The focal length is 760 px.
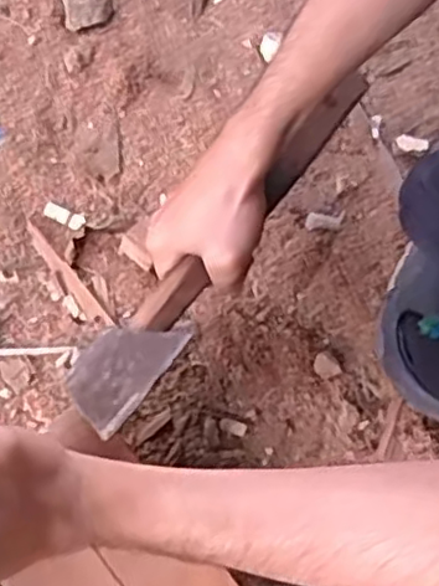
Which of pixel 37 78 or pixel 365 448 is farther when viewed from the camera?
pixel 37 78

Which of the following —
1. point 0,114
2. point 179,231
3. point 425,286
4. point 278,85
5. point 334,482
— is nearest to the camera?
point 334,482

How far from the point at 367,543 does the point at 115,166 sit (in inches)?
16.41

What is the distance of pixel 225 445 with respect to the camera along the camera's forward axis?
0.586 meters

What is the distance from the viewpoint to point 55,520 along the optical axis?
35.1 centimetres

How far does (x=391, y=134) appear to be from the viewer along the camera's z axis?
683 mm

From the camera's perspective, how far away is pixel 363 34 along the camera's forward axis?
46.2 centimetres

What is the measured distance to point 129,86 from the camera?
671 millimetres

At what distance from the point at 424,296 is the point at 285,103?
0.650ft

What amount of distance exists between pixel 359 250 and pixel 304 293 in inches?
2.39

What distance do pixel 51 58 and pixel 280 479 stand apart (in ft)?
1.541

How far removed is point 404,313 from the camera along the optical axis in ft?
1.930

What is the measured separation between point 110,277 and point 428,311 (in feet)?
0.822

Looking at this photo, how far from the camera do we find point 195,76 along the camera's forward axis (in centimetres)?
69.0

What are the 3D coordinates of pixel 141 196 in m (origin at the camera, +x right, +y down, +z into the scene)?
(-0.066, -0.082, 0.647)

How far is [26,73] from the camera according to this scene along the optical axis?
26.47 inches

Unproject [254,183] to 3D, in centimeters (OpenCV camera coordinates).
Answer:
(2.3, -7.1, 49.4)

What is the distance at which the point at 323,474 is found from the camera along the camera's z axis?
36.0 centimetres

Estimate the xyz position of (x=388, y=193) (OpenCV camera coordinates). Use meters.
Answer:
(0.147, -0.087, 0.664)

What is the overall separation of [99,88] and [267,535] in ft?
1.507

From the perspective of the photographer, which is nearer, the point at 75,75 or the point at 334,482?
the point at 334,482

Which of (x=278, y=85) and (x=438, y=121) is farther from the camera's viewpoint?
(x=438, y=121)

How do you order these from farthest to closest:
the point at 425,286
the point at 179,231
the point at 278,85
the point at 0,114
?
the point at 0,114 → the point at 425,286 → the point at 179,231 → the point at 278,85
